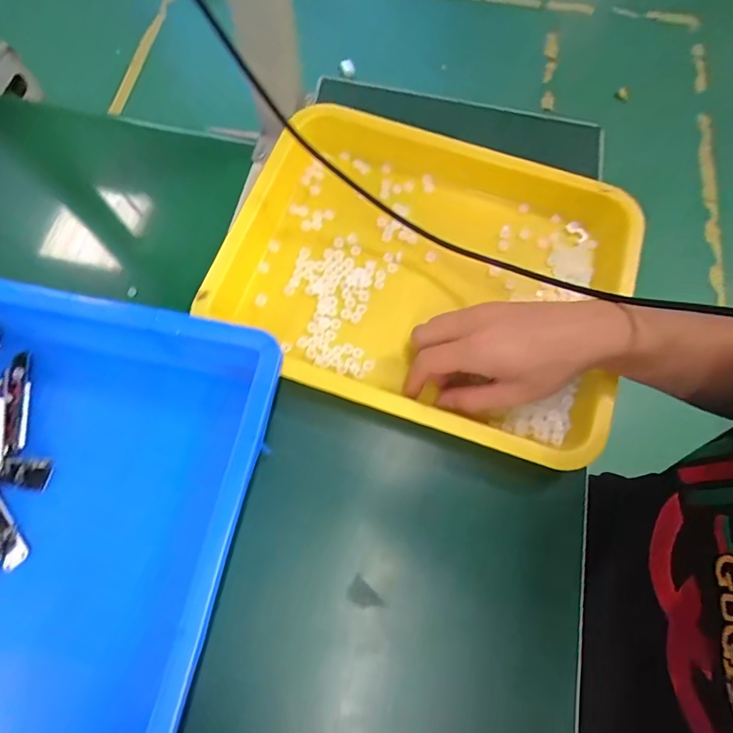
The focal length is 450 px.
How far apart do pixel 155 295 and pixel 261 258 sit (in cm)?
33.9

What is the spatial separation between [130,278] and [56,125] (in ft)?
0.658

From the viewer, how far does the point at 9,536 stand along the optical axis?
0.325m

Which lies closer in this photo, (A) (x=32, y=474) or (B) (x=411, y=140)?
(A) (x=32, y=474)

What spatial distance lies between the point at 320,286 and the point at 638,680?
49.5 cm

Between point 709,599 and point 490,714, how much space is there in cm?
26.8

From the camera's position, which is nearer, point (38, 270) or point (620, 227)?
point (620, 227)

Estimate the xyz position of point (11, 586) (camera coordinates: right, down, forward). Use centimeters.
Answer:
(-24.9, 15.5, 31.9)

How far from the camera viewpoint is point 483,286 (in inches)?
16.00

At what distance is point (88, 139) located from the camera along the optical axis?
50.7cm

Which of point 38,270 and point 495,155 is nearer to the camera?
point 495,155

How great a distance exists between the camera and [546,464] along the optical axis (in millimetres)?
327

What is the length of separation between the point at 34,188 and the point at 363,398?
0.481 m

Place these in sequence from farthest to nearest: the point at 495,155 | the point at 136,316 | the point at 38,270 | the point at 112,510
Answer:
the point at 38,270 > the point at 495,155 > the point at 112,510 > the point at 136,316

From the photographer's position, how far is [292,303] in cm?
38.2

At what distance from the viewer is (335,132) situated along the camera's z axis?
41.8 centimetres

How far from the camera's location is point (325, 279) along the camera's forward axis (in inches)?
15.49

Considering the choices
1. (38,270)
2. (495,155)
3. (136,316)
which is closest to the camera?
(136,316)

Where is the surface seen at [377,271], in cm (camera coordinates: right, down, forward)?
(0.9, -8.3, 39.7)

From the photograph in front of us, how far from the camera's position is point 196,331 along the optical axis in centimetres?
30.5

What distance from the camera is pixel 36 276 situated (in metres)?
0.584

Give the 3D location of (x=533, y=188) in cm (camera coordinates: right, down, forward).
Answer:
(15.2, -16.2, 41.4)

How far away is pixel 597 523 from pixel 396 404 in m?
0.320
